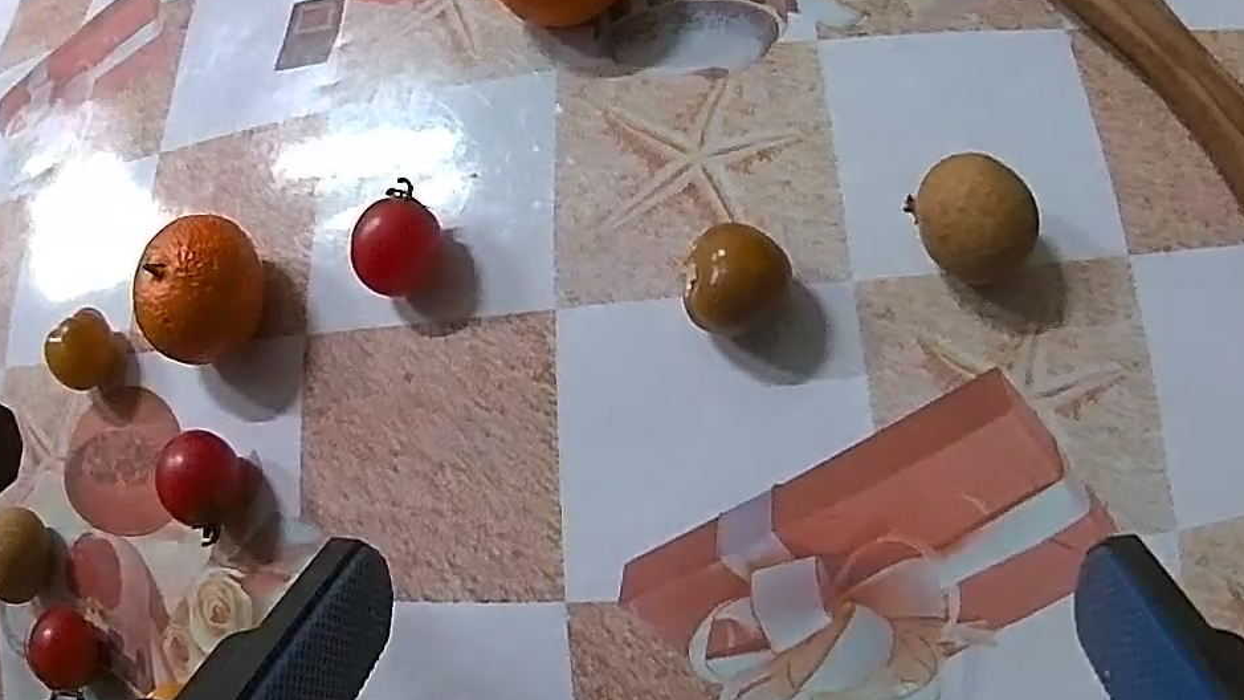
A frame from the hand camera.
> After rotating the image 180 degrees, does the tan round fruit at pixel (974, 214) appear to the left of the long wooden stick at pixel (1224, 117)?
no
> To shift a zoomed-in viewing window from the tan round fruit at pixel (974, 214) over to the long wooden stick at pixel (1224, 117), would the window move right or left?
right
